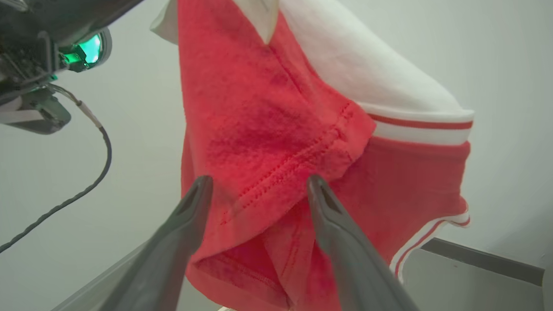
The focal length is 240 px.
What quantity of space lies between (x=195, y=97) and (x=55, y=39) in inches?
2.52

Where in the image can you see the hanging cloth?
[273, 128]

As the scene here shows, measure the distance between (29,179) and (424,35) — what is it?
0.828 m

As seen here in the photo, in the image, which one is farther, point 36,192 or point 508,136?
point 36,192

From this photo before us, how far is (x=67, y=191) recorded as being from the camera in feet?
1.748

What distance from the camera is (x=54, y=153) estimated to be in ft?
1.660

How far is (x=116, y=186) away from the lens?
61.8 cm

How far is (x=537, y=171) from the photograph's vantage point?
385 millimetres

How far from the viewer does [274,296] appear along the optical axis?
13.9 centimetres

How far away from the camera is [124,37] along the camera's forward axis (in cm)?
56.9

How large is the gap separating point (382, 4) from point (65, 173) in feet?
2.448

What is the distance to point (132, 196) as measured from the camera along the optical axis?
652 millimetres

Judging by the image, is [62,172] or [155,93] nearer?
[62,172]

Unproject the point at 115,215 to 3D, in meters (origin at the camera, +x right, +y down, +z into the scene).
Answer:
(-0.443, 0.164, 0.624)

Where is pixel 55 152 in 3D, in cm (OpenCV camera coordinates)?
(-49.6, -0.8, 50.7)

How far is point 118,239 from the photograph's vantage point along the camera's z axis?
2.093 ft

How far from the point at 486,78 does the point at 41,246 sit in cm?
96.0
